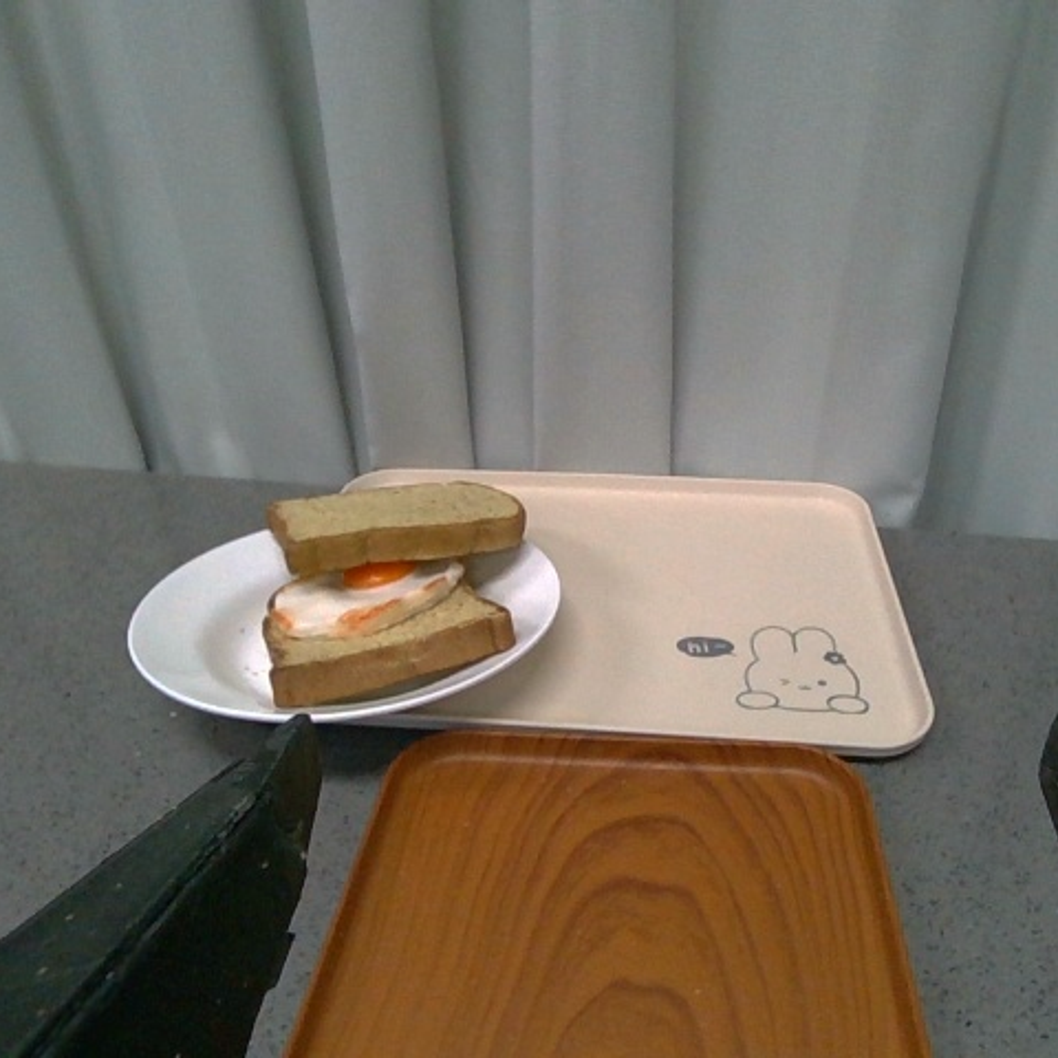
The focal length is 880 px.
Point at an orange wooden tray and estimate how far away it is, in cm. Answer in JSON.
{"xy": [602, 902], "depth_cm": 36.0}
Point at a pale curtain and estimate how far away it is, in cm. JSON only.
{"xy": [591, 221], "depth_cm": 54.4}
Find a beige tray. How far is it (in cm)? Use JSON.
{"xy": [768, 552], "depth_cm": 58.3}
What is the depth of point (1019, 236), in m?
0.537
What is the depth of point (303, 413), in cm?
65.3
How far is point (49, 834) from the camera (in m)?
0.398
